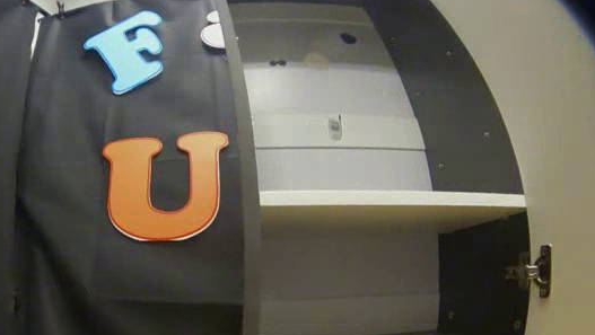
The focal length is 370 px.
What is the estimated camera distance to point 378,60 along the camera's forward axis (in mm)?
713

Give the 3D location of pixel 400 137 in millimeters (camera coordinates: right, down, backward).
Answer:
(197, -70, -662)

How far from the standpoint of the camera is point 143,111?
0.82m

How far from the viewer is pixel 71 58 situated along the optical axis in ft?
2.84

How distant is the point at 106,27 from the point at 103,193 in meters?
0.61

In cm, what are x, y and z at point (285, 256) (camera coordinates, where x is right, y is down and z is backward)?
(-1.6, 15.1, -54.0)

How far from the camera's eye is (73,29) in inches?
35.75

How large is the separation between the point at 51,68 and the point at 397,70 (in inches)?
34.94

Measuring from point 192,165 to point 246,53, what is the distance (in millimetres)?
299

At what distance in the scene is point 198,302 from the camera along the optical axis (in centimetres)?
65.0

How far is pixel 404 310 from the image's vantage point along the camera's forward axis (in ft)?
1.78

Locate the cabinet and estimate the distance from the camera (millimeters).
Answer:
[367,197], 334 millimeters

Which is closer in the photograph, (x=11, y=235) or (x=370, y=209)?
(x=370, y=209)

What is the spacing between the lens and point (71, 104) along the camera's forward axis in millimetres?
801

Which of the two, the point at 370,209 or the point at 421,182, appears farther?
the point at 421,182

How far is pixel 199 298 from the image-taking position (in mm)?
654

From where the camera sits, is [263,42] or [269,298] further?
[263,42]

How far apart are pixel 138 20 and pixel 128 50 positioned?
132 millimetres
